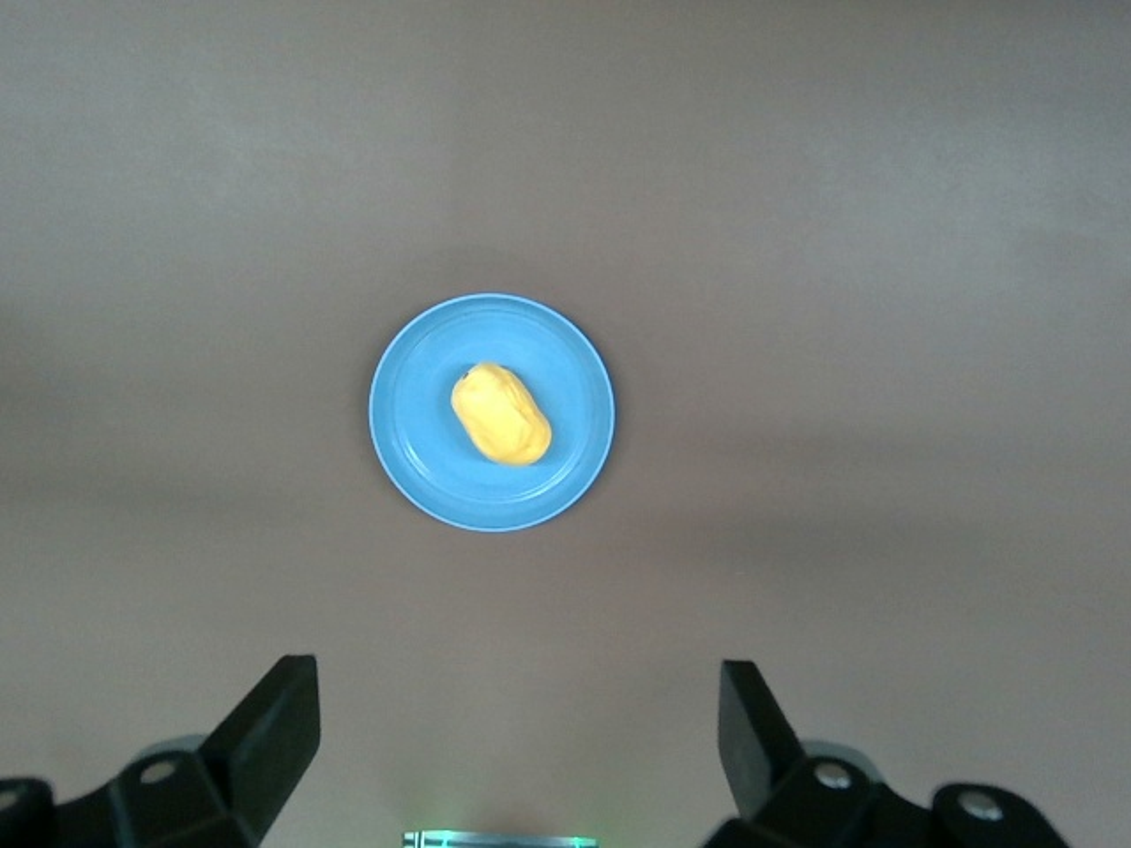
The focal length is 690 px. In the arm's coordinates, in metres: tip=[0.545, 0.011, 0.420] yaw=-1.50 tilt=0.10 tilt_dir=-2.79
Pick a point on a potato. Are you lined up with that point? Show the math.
Potato: pixel (500, 416)
Spot straight below the gripper: (537, 394)
Gap right in the picture ≈ -0.028 m
Gap up in the picture ≈ -0.009 m
Picture right, in the arm's axes = (cos(yaw), sin(yaw)) = (cos(-1.50), sin(-1.50)) = (0.071, -0.997)
Picture up, in the arm's axes = (-sin(yaw), cos(yaw)) = (0.997, 0.071)
Move = gap right · picture right + gap up · picture up = -0.028 · (0.071, -0.997) + (-0.009) · (0.997, 0.071) = (-0.011, 0.027) m
New position = tip + move = (0.545, 0.011) + (-0.011, 0.027) = (0.534, 0.038) m
Length of the move = √((-0.011)² + 0.027²) = 0.029 m
Lined up (within 0.02 m)? 0.029 ≥ 0.02, so no
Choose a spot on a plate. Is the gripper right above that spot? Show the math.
Plate: pixel (430, 458)
Spot straight below the gripper: (537, 394)
Gap right in the picture ≈ -0.092 m
Gap up in the picture ≈ -0.053 m
Picture right, in the arm's axes = (cos(yaw), sin(yaw)) = (cos(-1.50), sin(-1.50)) = (0.071, -0.997)
Picture up, in the arm's axes = (-sin(yaw), cos(yaw)) = (0.997, 0.071)
Move = gap right · picture right + gap up · picture up = -0.092 · (0.071, -0.997) + (-0.053) · (0.997, 0.071) = (-0.059, 0.088) m
New position = tip + move = (0.545, 0.011) + (-0.059, 0.088) = (0.486, 0.099) m
Length of the move = √((-0.059)² + 0.088²) = 0.106 m
Lined up (within 0.02 m)? 0.106 ≥ 0.02, so no
